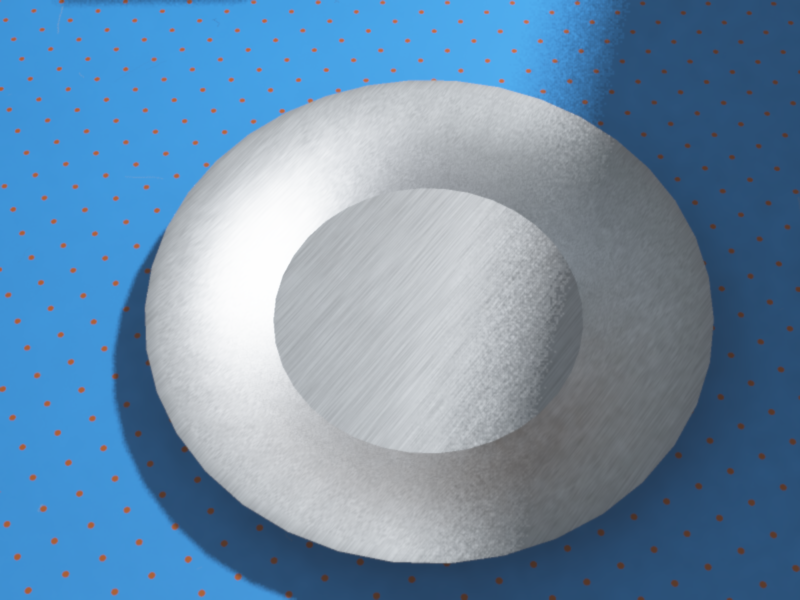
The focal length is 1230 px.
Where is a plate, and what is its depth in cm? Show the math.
Position in the image: (429, 321)
Endpoints: (146, 321), (712, 321)
Size in the image = 712 − 146 = 566 px
True size ≈ 15.8 cm
Depth = focal length × true size ÷ size in the image = 1230 × 15.8 ÷ 566 = 34.3 cm
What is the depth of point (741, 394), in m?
0.35
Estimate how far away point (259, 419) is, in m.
0.33
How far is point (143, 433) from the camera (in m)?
0.34
